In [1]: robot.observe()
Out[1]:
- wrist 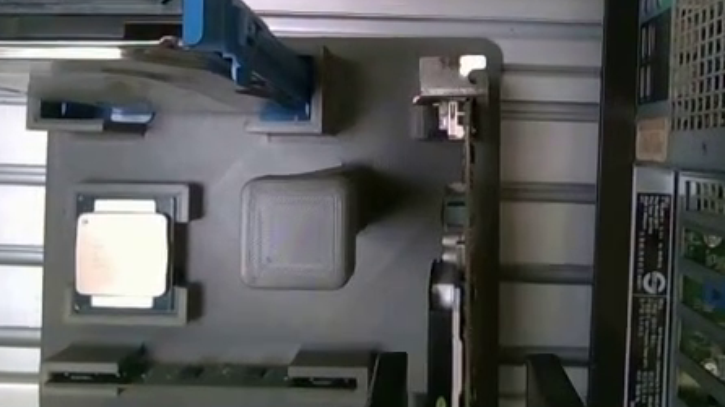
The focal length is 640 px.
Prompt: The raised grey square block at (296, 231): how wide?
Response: A grasp on the raised grey square block at (296, 231) requires a jaw opening of about 3.0 cm.

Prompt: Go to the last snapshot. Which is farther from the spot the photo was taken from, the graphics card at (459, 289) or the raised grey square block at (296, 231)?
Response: Depth comparison of the graphics card at (459, 289) and the raised grey square block at (296, 231): the farther is the graphics card.

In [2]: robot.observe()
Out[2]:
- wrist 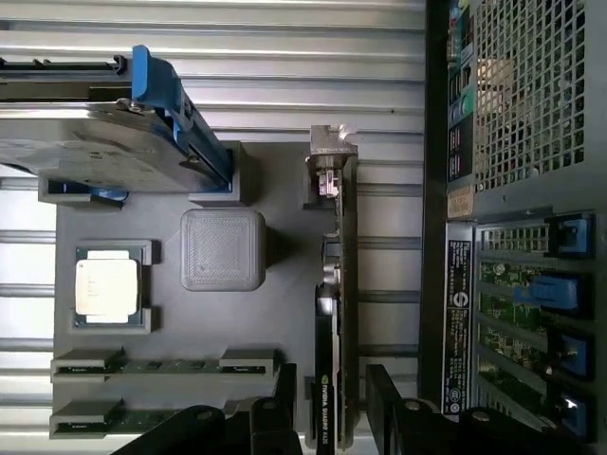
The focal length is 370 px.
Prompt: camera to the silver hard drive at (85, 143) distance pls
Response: The z-distance from the camera to the silver hard drive at (85, 143) is 14.8 cm.

